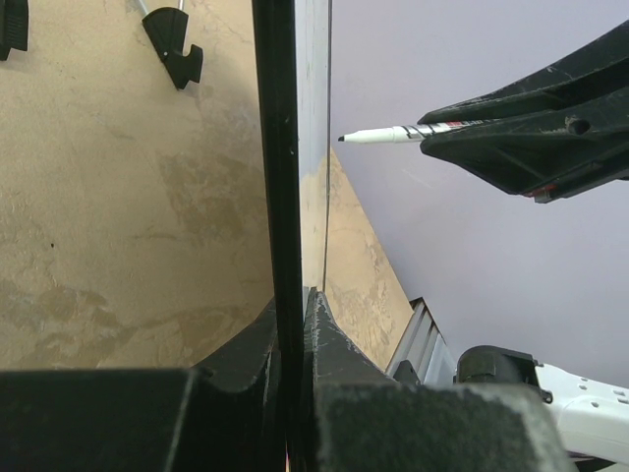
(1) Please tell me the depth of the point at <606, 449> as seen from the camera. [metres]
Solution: The camera is 0.320 m from the point at <606, 449>.
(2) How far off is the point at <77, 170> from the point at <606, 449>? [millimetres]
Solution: Around 457 mm.
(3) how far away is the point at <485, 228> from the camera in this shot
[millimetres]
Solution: Roughly 614 mm from the viewpoint.
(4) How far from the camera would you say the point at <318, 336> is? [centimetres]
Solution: That's 9.6 cm.
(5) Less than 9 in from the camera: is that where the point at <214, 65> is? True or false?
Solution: False.
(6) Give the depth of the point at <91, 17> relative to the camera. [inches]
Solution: About 11.8 in from the camera.
